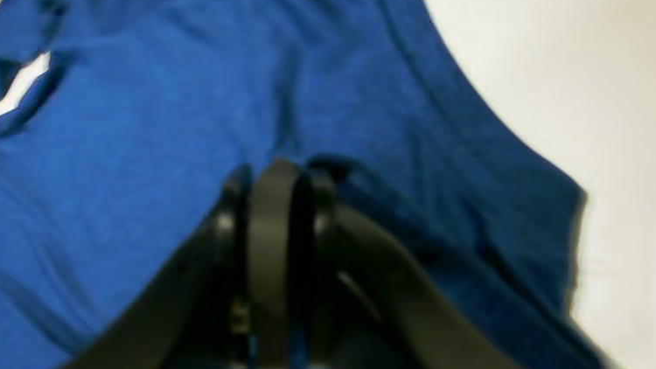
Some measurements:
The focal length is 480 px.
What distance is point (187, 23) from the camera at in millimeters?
approximately 301 mm
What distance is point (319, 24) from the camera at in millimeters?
approximately 234 mm
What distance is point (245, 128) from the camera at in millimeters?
approximately 245 mm
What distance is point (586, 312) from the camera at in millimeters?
approximately 136 mm
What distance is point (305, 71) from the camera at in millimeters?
approximately 231 mm
